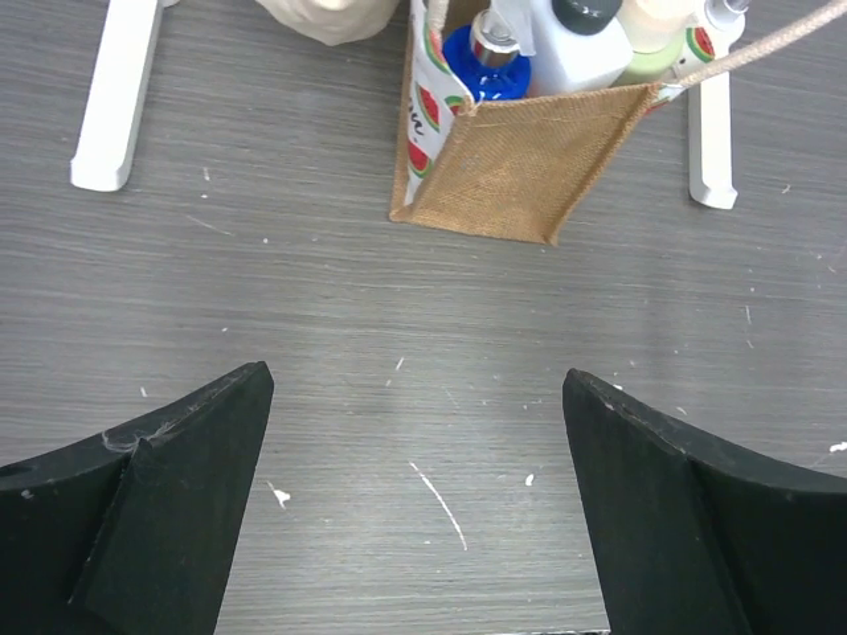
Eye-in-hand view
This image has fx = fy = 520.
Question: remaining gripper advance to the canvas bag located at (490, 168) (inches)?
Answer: 9.1 in from the fingertips.

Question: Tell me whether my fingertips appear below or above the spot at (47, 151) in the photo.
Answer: The fingertips appear below the spot at (47, 151) in the photo.

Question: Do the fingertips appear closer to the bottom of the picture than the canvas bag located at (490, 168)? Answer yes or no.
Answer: Yes.

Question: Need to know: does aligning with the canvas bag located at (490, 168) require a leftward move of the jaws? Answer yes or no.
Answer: no

